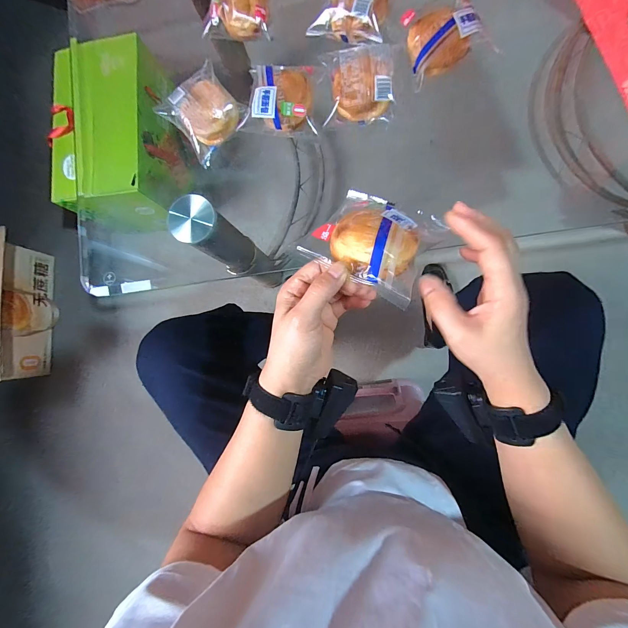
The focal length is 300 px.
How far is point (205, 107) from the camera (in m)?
0.417
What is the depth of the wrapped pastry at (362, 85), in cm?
40.7
